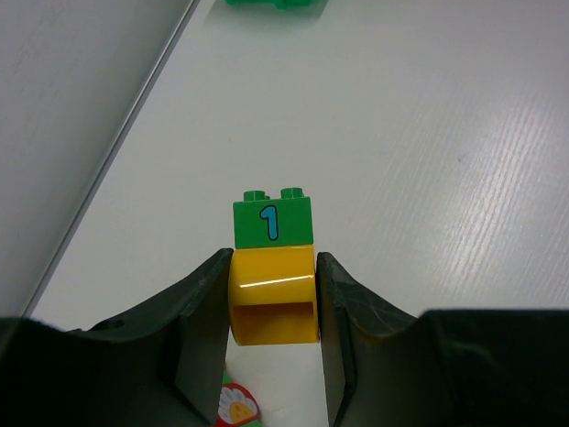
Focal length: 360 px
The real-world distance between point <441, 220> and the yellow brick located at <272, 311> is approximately 8.5 in.
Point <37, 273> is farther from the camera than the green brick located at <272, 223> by 15.1 in.
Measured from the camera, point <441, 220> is 11.7 in away.
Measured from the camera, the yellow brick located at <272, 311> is 5.2 in away.
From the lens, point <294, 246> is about 5.6 in away.
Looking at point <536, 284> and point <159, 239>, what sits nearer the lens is point <536, 284>.
